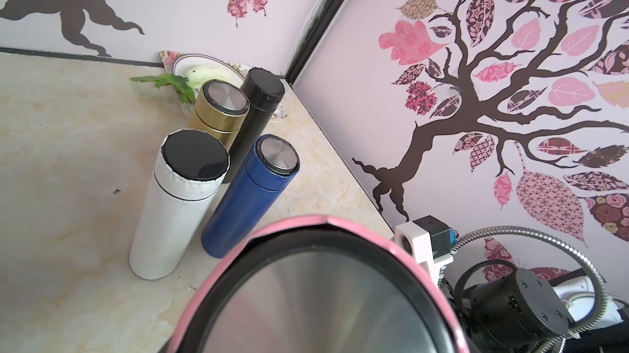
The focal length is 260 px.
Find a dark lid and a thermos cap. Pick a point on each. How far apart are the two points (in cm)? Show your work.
Dark lid: at (196, 155), depth ≈ 24.5 cm
Thermos cap: at (275, 152), depth ≈ 31.5 cm
Difference in the image plane ≈ 6.6 cm
Depth difference = 31.5 − 24.5 = 7.0 cm
Straight-line distance = √(difference in the image plane² + depth difference²) = √(6.6² + 7.0²) = 9.6 cm
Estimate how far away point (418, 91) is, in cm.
71.7
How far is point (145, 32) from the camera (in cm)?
58.8
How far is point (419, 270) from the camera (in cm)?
7.1
